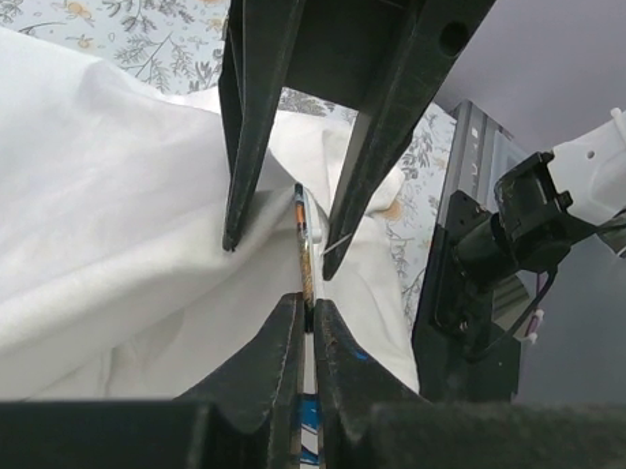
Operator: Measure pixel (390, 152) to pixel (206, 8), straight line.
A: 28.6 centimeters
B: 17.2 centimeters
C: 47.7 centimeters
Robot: C: 47.7 centimeters
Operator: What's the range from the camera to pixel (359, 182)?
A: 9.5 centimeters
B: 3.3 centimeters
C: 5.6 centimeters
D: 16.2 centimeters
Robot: D: 16.2 centimeters
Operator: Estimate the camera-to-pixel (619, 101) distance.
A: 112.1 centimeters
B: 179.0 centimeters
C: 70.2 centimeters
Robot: C: 70.2 centimeters
